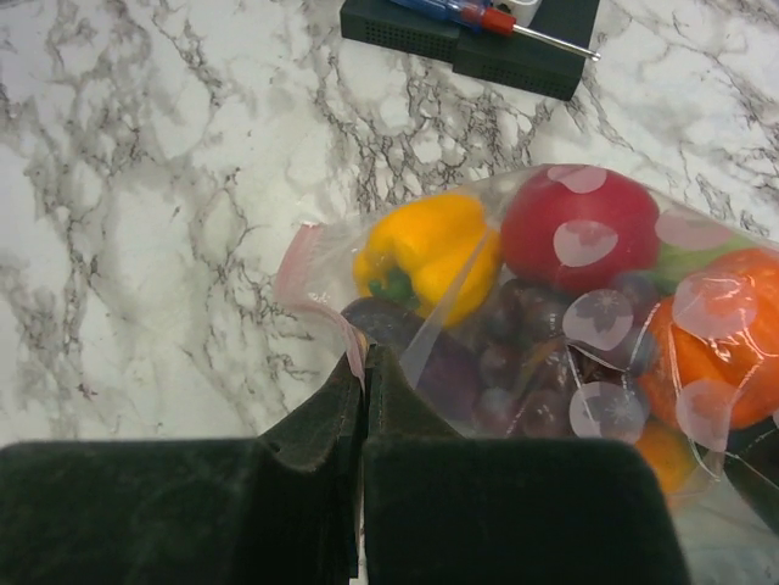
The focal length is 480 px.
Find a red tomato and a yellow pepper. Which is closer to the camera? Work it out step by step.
Red tomato: pixel (577, 228), depth ≈ 20.5 cm
Yellow pepper: pixel (420, 244), depth ≈ 24.2 cm
Compare the depths: 20.5 < 24.2
Closer: red tomato
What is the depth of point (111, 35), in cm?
40.9
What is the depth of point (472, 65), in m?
0.38
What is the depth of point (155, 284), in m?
0.33
